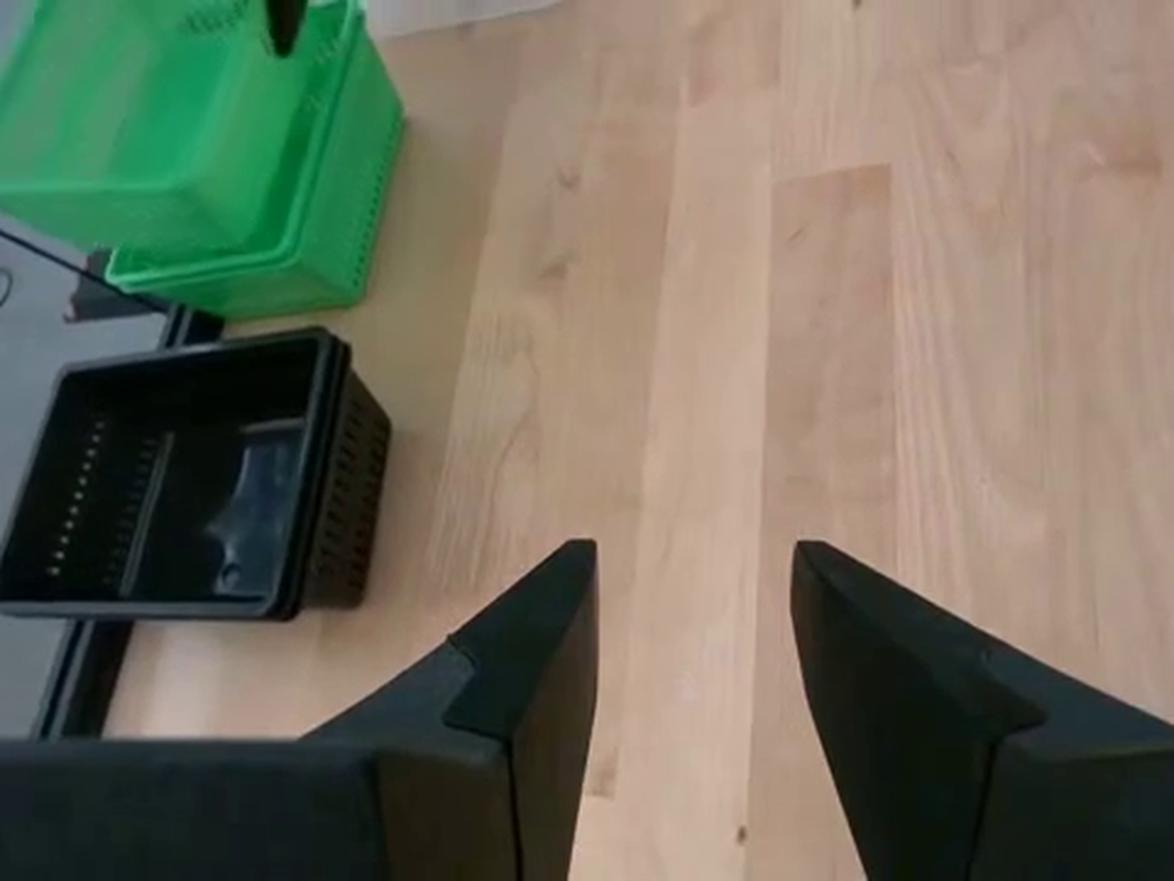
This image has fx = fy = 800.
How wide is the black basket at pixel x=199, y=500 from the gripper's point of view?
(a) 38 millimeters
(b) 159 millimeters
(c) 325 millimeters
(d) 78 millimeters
(b)
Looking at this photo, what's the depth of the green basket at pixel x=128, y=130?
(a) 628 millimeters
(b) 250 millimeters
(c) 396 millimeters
(c)
